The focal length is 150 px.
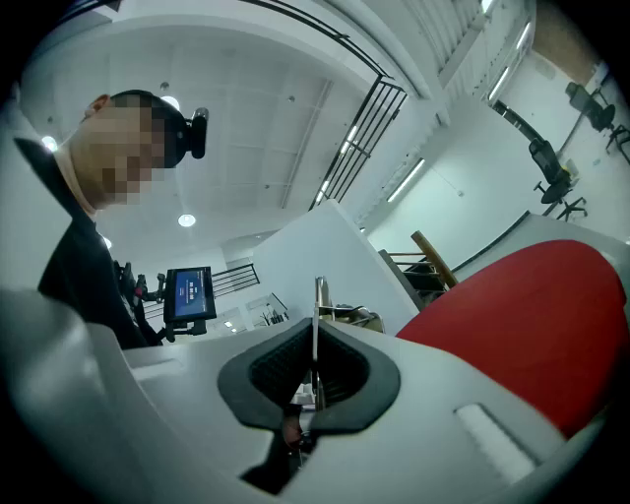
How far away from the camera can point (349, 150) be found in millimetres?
3184

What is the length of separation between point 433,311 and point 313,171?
684.5cm

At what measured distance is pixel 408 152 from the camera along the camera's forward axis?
2453 millimetres

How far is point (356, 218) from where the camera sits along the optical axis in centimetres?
378.5

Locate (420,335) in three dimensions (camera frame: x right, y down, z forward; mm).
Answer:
(534, 445, 609)

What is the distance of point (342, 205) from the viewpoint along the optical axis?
3542mm

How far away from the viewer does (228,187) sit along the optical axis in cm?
496.2

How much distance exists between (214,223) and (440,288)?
24.471 feet

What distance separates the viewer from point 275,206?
7.086 m

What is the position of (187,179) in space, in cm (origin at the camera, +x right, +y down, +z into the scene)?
(-423.7, -226.5, 371.8)

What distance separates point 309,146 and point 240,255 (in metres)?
5.543

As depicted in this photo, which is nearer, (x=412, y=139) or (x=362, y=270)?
(x=362, y=270)

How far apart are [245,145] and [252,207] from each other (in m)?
2.887

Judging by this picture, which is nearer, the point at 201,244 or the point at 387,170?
the point at 387,170

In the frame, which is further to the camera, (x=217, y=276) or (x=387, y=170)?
(x=217, y=276)

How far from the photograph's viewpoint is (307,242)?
6.836 feet

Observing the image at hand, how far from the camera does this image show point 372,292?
1.365 m
